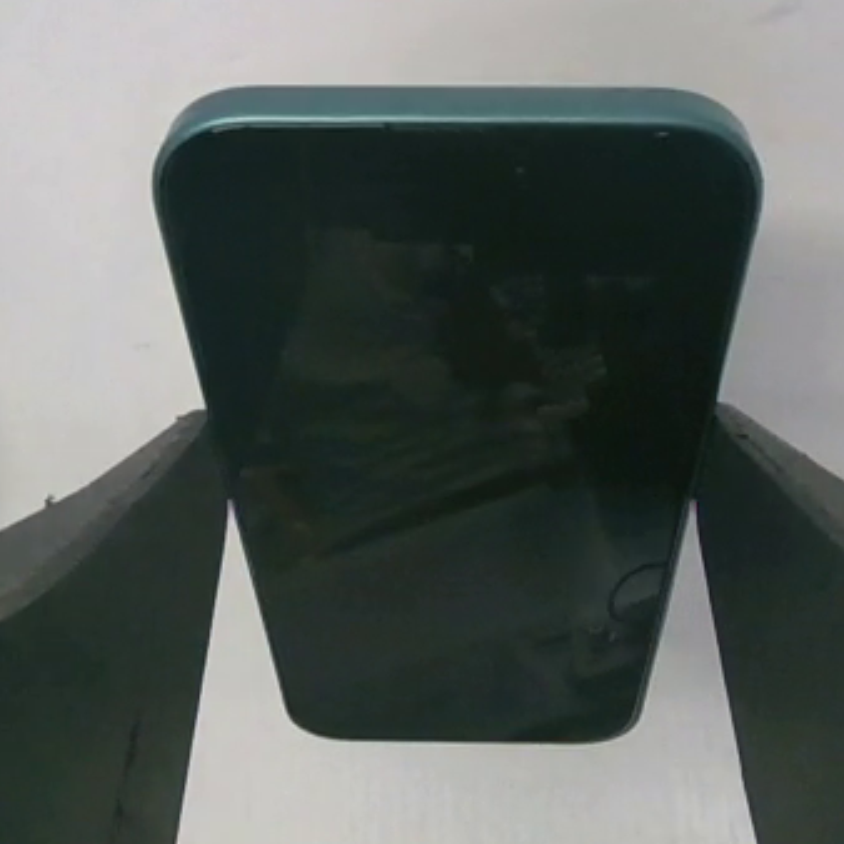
Q1. Does the phone fit in 3cm of space side to side? Reply YES or NO.
A1. NO

